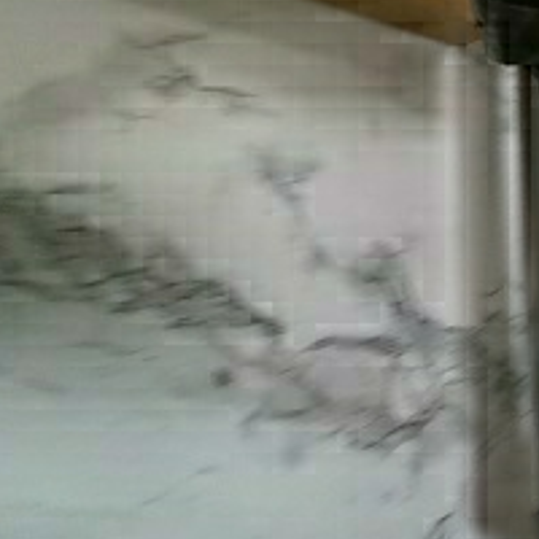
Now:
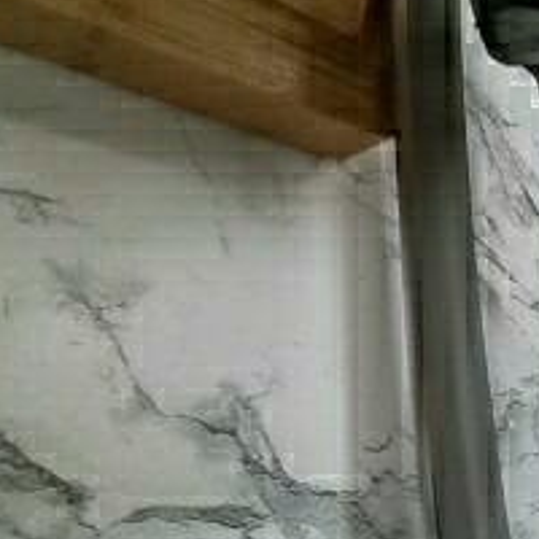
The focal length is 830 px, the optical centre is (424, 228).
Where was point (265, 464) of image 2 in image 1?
[405, 306]
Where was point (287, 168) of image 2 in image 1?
[426, 58]
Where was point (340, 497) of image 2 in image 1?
[462, 331]
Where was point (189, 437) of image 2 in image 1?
[352, 285]
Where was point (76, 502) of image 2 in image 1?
[276, 335]
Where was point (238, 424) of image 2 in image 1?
[386, 275]
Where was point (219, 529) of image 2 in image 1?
[375, 355]
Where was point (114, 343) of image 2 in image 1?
[296, 212]
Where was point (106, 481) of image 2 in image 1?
[294, 318]
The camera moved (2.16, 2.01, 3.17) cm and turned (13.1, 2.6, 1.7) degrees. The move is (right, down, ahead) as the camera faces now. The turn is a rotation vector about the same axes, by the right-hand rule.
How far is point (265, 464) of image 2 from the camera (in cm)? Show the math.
In image 1: (405, 306)
Lens distortion: small
Corrected for the turn = (405, 306) rotated by (-13.1, -2.6, -1.7) degrees = (371, 507)
Disparity in x = 371 − 265 = 106 px
Pixels from centre = 371 − 424 = -53 px
Depth = (focal length × move right − pixels from centre × move ahead) ÷ disparity = (830 × 2.16 − (-53) × 3.17) ÷ 106 = (1792.8 − (-168.01)) ÷ 106 = 1960.81 ÷ 106 = 18.5 cm
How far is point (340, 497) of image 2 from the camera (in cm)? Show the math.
In image 1: (462, 331)
Lens distortion: small
Corrected for the turn = (462, 331) rotated by (-13.1, -2.6, -1.7) degrees = (431, 532)
Disparity in x = 431 − 340 = 91 px
Pixels from centre = 431 − 424 = 7 px
Depth = (focal length × move right − pixels from centre × move ahead) ÷ disparity = (830 × 2.16 − 7 × 3.17) ÷ 91 = (1792.8 − 22.19) ÷ 91 = 1770.61 ÷ 91 = 19.5 cm
